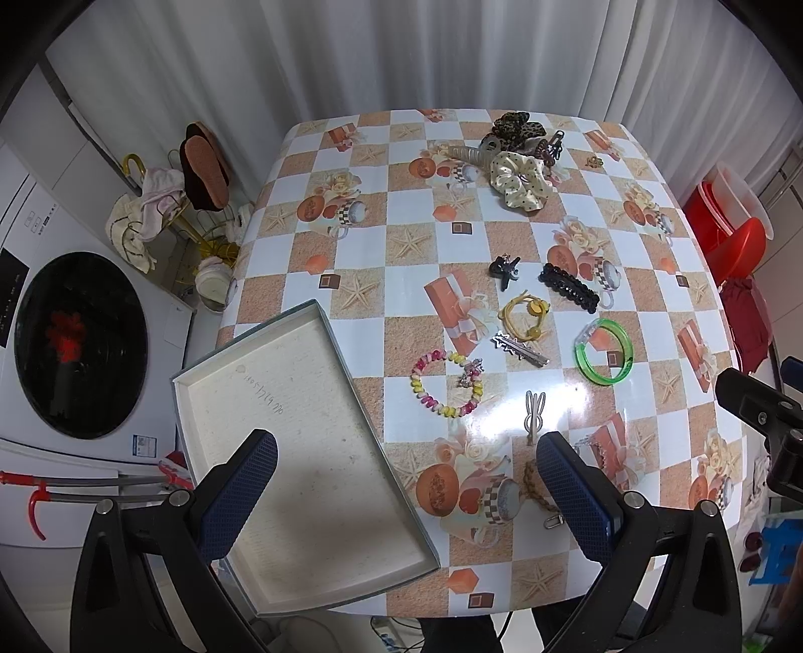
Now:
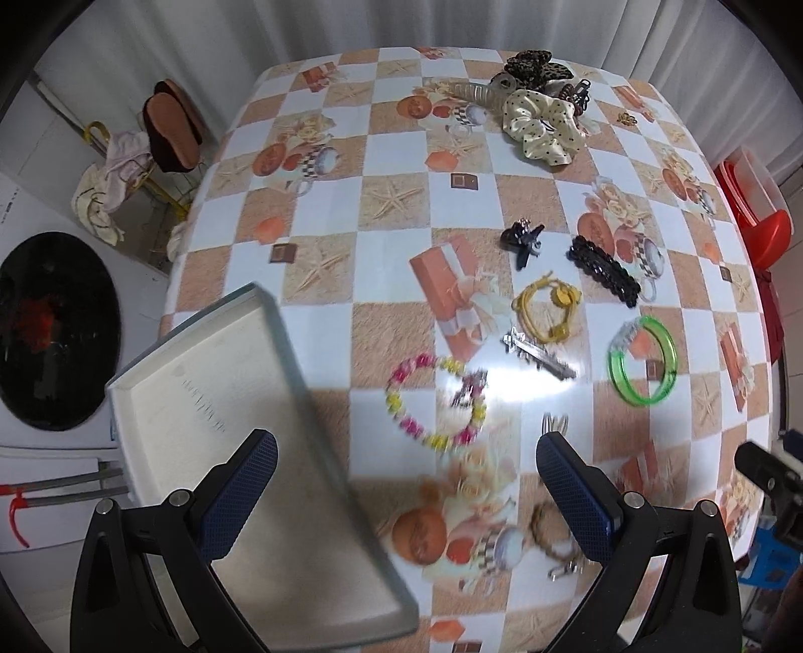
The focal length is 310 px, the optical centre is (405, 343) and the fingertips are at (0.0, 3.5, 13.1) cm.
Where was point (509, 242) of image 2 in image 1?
[494, 272]
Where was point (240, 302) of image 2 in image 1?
[298, 315]
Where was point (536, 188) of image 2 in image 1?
[515, 230]
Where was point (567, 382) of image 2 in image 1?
[542, 368]
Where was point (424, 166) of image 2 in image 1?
[431, 217]
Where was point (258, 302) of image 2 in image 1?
[314, 315]
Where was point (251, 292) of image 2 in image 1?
[309, 307]
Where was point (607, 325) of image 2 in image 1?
[572, 327]
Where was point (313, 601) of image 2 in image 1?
[348, 557]
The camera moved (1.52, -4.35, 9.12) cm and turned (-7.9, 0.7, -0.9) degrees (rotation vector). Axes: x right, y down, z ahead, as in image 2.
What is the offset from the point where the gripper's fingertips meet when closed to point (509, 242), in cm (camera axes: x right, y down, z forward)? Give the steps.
Match in image 1: (494, 272)
Lens distortion: too large to triangulate
Depth by eye ≈ 24.0 cm
Right of the camera ≈ 8.7 cm
Down from the camera ≈ -8.4 cm
From the fingertips = (right, down, depth) − fingertips = (8.7, -8.4, 24.0) − (0.0, 3.5, 13.1) = (8.7, -11.9, 10.9) cm
Between the fingers? no
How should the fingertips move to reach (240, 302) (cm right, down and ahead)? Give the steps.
Match in image 1: (298, 315)
Lens distortion: too large to triangulate
Depth by eye ≈ 22.1 cm
Right of the camera ≈ -13.2 cm
Down from the camera ≈ -3.3 cm
From the fingertips = (right, down, depth) − fingertips = (-13.2, -3.3, 22.1) − (0.0, 3.5, 13.1) = (-13.2, -6.8, 9.0) cm
Between the fingers? no
